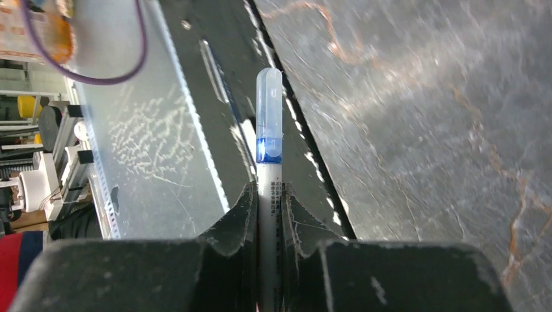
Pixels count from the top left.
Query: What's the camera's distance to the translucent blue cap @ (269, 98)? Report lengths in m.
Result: About 0.123 m.
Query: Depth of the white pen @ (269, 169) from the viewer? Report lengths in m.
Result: About 0.120 m.
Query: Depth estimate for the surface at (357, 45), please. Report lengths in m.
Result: About 0.178 m.
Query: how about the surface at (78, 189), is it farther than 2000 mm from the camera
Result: No.
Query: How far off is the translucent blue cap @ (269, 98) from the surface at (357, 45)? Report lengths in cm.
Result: About 9.0 cm.
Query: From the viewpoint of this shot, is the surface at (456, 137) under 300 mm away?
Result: Yes.
